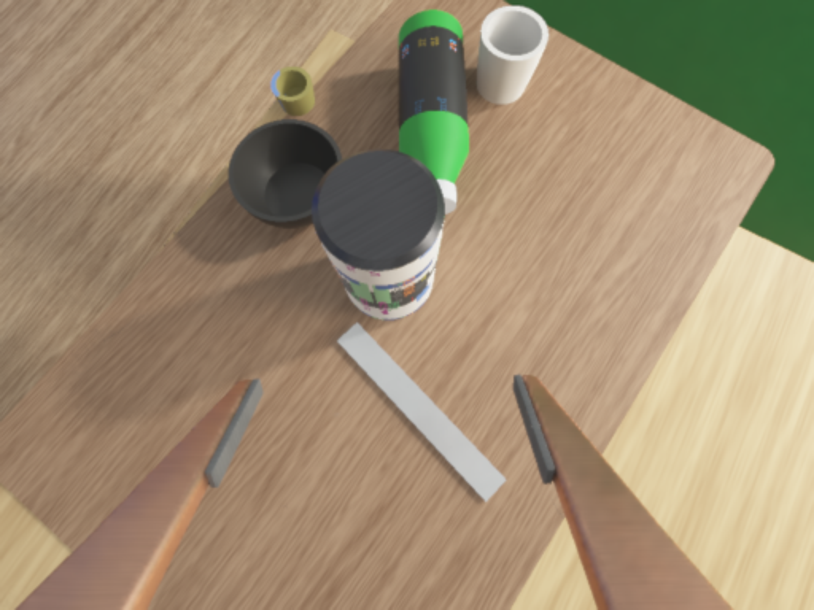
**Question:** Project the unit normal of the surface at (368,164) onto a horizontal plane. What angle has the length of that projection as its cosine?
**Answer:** about 90 deg

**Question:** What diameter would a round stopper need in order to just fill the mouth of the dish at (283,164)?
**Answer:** about 76 mm

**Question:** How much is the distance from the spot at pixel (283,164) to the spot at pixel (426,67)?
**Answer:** about 134 mm

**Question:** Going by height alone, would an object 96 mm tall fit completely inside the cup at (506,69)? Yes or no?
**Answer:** no

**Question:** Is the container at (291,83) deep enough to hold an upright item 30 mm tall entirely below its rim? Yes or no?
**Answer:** no

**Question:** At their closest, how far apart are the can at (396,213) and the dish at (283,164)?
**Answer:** about 29 mm

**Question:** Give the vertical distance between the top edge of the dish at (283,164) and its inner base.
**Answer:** about 34 mm

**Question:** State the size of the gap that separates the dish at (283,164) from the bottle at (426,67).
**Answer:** about 43 mm

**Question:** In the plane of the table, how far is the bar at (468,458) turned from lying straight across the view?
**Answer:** about 46 deg

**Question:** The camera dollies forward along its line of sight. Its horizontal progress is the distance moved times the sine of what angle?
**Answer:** about 14 deg

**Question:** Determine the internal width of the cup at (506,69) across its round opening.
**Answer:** about 42 mm

